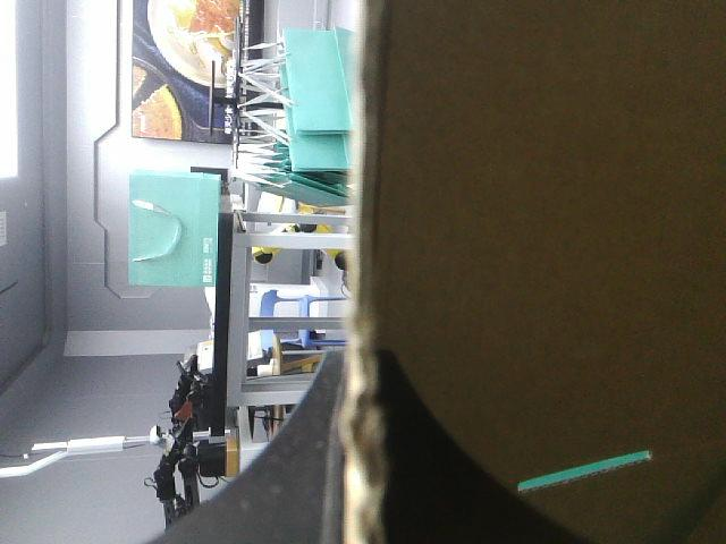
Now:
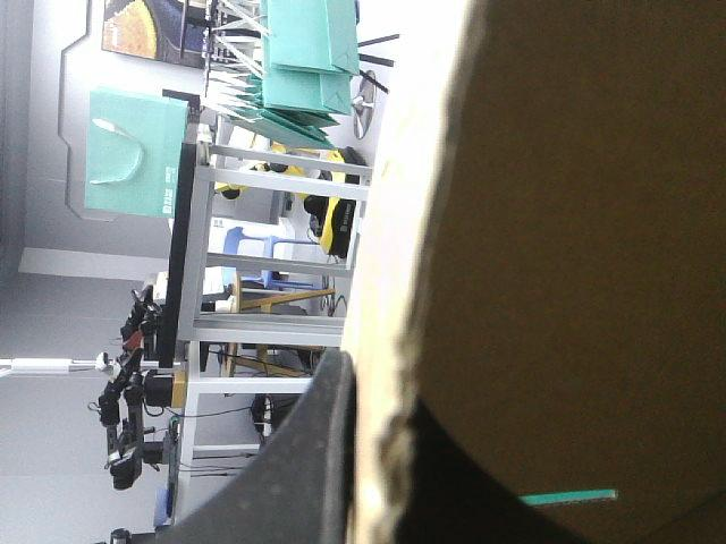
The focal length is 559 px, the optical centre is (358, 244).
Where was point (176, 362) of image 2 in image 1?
[227, 429]
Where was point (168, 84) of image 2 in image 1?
[196, 161]
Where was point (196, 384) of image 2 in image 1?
[248, 451]
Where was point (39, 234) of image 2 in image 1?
[81, 317]
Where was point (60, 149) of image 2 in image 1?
[97, 233]
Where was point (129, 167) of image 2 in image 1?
[169, 241]
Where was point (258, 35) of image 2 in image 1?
[280, 106]
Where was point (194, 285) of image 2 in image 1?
[239, 349]
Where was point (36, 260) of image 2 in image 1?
[80, 342]
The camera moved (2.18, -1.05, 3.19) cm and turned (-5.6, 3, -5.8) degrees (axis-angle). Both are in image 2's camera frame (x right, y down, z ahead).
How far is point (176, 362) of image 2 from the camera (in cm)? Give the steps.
In image 1: (227, 429)
Lens distortion: small
With the camera's turn undone = (227, 429) rotated by (5.6, -3, 5.8) degrees = (184, 357)
Shift in x = 184 − 176 = 8 px, too small to triangulate
Depth ≈ 219.6 cm
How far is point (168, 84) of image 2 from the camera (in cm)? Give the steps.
In image 1: (196, 161)
Lens distortion: small
With the camera's turn undone = (196, 161) rotated by (5.6, -3, 5.8) degrees = (172, 84)
Shift in x = 172 − 168 = 4 px, too small to triangulate
Depth ≈ 655.6 cm
